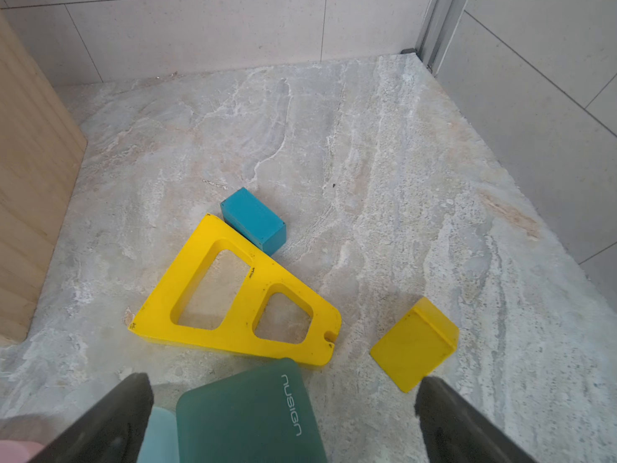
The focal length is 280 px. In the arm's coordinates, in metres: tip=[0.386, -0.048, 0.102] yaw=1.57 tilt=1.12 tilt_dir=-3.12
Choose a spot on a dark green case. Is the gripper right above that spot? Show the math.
Dark green case: pixel (249, 412)
Where the gripper would land: (288, 412)
Error right in the image ≈ -0.021 m
Error up in the image ≈ -0.001 m
Image right, in the arm's axes = (cos(yaw), sin(yaw)) = (cos(1.57), sin(1.57)) = (0.001, 1.000)
Image up, in the arm's axes = (-sin(yaw), cos(yaw)) = (-1.000, 0.001)
Move = error right · image right + error up · image up = -0.021 · (0.001, 1.000) + (-0.001) · (-1.000, 0.001) = (0.001, -0.021) m
Goal = tip + move = (0.386, -0.048) + (0.001, -0.021) = (0.387, -0.069) m
Distance to move = √(0.001² + (-0.021)²) = 0.021 m
Lined up (within 0.02 m)? 0.021 ≥ 0.02, so no
